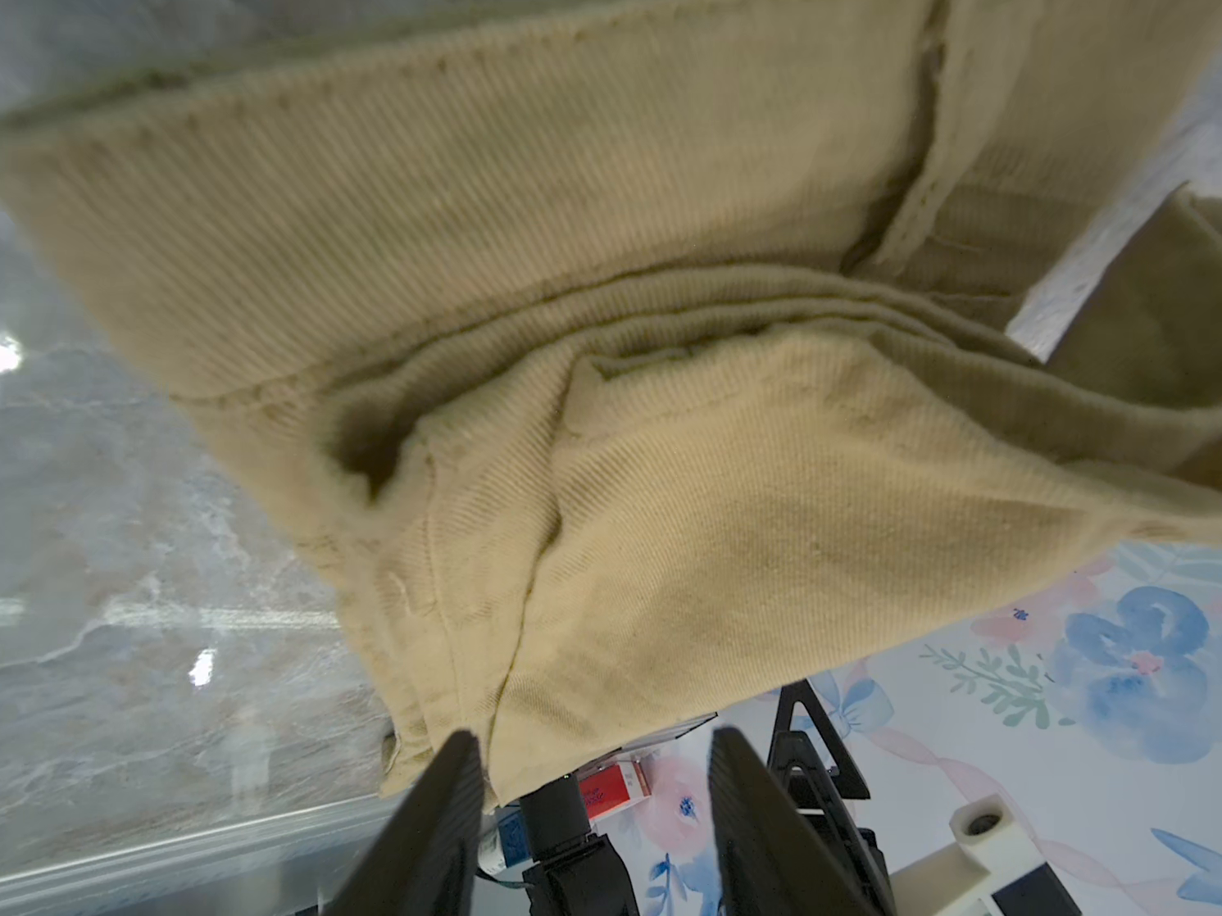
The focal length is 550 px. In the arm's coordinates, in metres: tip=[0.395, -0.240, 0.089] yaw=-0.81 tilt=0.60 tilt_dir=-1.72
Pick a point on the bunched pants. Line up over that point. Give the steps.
Bunched pants: at (587, 446)
Spot straight below the gripper: (482, 430)
Error right in the picture ~ 0.016 m
Error up in the picture ~ 0.020 m, ignoring height (the point only appears below the landing spot because of the viewpoint)
Picture right, in the arm's axes = (cos(yaw), sin(yaw)) = (cos(-0.81), sin(-0.81)) = (0.689, -0.724)
Picture up, in the arm's axes = (-sin(yaw), cos(yaw)) = (0.724, 0.689)
Move = error right * picture right + error up * picture up = 0.016 * (0.689, -0.724) + 0.020 * (0.724, 0.689) = (0.026, 0.002) m
Goal = tip + move = (0.395, -0.240) + (0.026, 0.002) = (0.421, -0.238) m
Length of the move = sqrt(0.026**2 + 0.002**2) = 0.026 m
Lined up before moving (within 0.02 m)? 0.026 >= 0.02, so no
